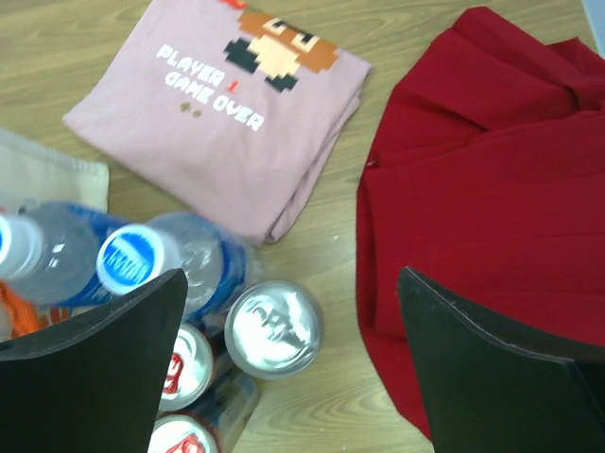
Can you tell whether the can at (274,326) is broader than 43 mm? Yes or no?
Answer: yes
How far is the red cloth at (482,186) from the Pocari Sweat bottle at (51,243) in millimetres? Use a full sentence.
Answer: The straight-line distance between the red cloth at (482,186) and the Pocari Sweat bottle at (51,243) is 325 mm.
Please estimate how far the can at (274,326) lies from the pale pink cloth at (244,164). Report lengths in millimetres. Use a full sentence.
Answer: A string stretched from the can at (274,326) to the pale pink cloth at (244,164) would measure 193 mm.
